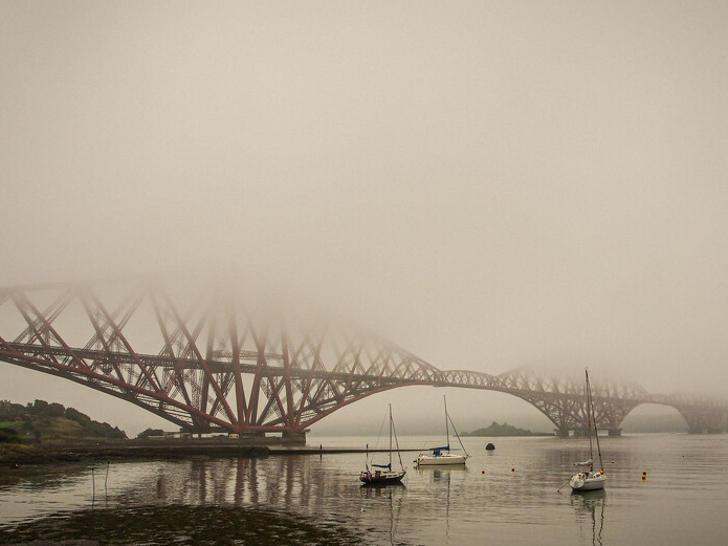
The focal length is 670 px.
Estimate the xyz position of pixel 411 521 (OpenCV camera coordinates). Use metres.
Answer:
(2.13, 11.09, 29.22)

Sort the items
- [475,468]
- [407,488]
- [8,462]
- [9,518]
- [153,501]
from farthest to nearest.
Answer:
[475,468], [8,462], [407,488], [153,501], [9,518]

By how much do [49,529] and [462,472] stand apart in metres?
48.6

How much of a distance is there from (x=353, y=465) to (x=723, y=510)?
157ft

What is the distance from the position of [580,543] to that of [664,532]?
4951 millimetres

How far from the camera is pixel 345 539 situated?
23.8 meters

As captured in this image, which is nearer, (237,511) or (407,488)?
(237,511)

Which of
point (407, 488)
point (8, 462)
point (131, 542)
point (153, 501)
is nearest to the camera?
point (131, 542)

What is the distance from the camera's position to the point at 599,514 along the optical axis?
31.9 metres

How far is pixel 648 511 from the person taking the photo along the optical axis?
32471 millimetres

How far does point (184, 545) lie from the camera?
72.1 ft

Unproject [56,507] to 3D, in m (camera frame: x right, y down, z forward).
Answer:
(-14.32, 11.03, 32.05)

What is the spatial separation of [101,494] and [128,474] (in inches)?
656

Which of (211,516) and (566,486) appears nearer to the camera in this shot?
(211,516)

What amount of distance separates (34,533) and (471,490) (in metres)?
28.6

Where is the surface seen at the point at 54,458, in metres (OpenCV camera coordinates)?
(-28.71, 17.44, 64.23)

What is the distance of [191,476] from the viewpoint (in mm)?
53793

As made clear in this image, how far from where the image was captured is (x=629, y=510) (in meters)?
33.0

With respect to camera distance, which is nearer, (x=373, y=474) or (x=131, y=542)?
(x=131, y=542)

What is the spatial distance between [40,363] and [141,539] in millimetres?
58395

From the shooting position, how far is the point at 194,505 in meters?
33.5

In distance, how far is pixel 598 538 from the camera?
80.9 feet

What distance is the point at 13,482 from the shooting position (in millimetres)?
44633
